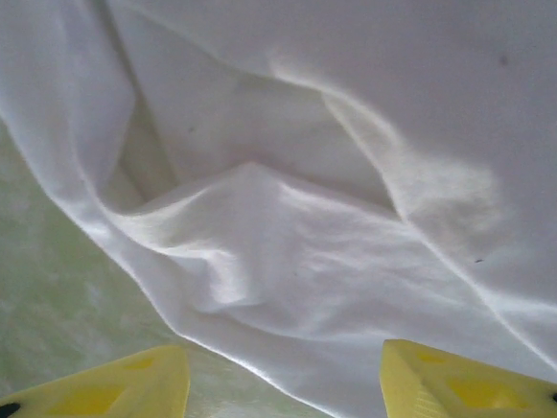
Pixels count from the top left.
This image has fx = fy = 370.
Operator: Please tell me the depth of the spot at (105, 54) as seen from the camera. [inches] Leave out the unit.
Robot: 5.1
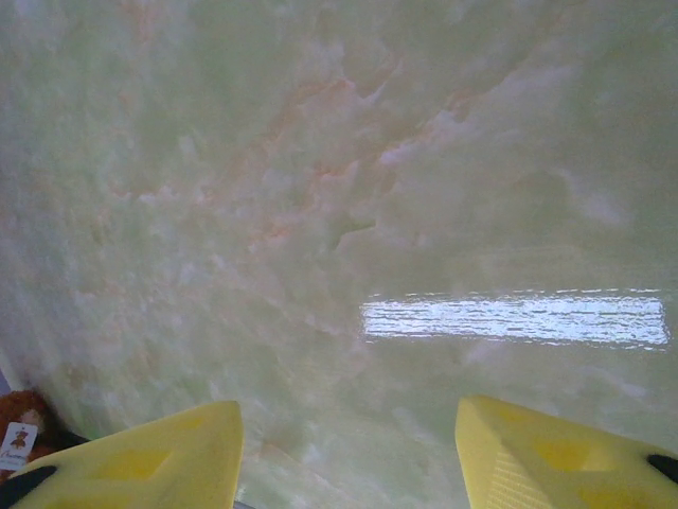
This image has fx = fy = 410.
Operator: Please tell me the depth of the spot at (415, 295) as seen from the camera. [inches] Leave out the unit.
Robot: 7.2
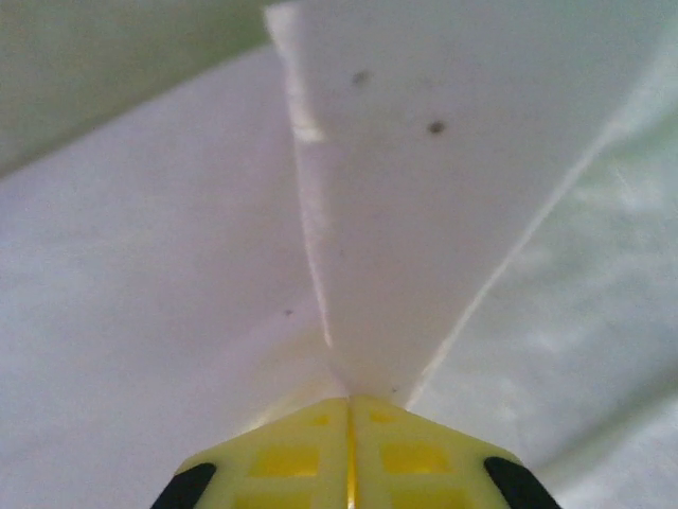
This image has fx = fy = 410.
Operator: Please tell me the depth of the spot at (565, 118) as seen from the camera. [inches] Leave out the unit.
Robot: 4.0
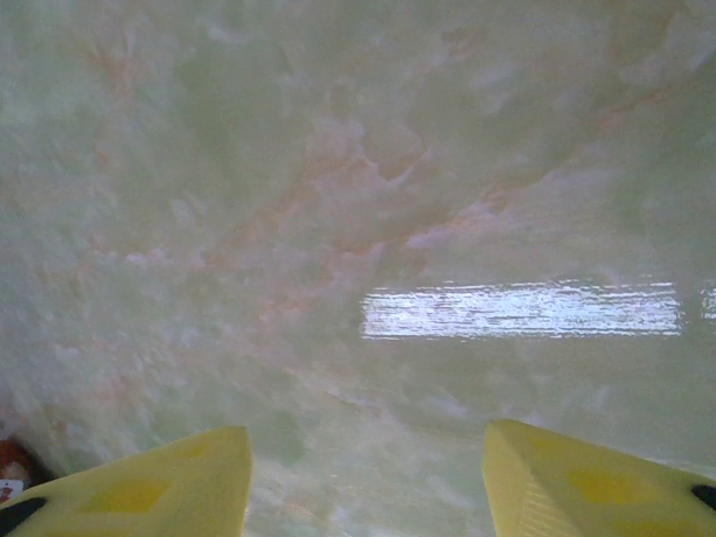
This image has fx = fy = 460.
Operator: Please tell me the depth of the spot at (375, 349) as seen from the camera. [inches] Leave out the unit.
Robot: 8.0
